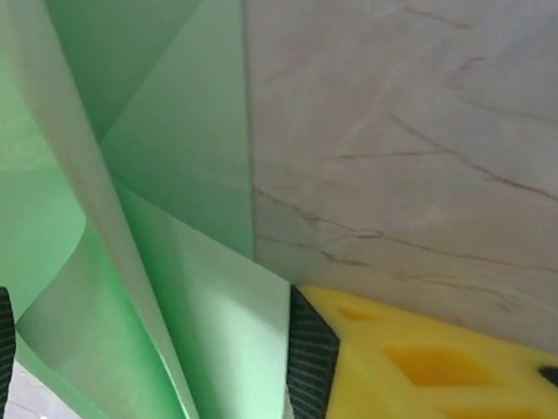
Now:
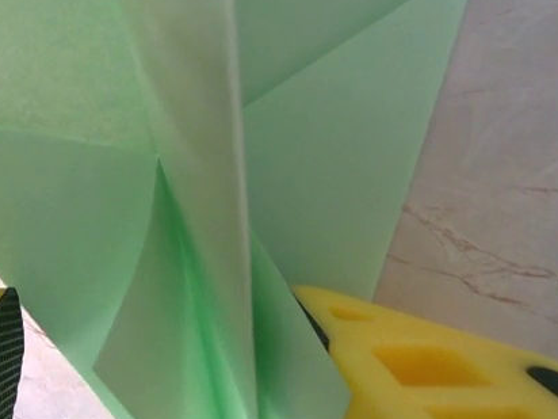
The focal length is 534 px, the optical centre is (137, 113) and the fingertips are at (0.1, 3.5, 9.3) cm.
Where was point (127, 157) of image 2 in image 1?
[49, 176]
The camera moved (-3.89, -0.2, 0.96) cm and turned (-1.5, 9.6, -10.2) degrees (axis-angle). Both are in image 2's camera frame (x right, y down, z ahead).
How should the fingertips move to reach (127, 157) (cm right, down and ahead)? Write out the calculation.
Match in image 1: (49, 176)
Lens distortion: small
Corrected for the turn = (49, 176) rotated by (1.5, -9.6, 10.2) degrees = (-55, 139)
Shift in x = -55 - 127 = -182 px
Pixels from centre = -55 - 137 = -192 px
Depth = (focal length * move right - pixels from centre * move ahead) / shift = (534 * (-3.89) - (-192) * 0.96) / (-182) = (-2077.26 - (-184.32)) / (-182) = -1892.94 / (-182) = 10.4 cm
Right of the camera = (x - centre x) * depth / focal length = (127 - 137) * 10.4 / 534 = -0.2 cm
Down from the camera = (y - centre y) * depth / focal length = (157 - 113) * 10.4 / 534 = 0.9 cm
Offset = (right, down, depth) - fingertips = (-0.2, 0.9, 10.4) - (0.1, 3.5, 9.3) = (-0.3, -2.6, 1.1) cm
Between the fingers? no
